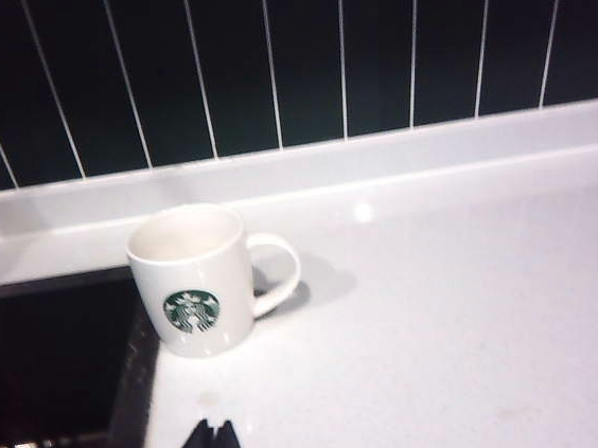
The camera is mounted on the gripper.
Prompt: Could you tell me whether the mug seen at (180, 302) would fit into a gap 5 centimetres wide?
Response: no

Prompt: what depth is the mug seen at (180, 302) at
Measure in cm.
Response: about 33.0 centimetres

